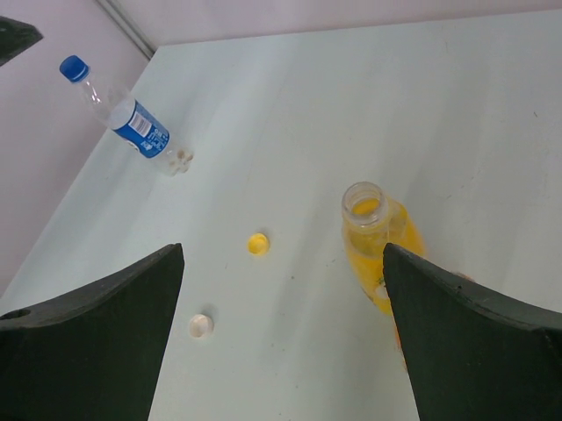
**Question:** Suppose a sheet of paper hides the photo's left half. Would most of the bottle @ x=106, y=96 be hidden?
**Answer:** yes

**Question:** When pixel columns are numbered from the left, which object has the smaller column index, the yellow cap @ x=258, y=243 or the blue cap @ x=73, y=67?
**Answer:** the blue cap

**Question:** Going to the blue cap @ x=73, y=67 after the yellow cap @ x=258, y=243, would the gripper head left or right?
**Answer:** left

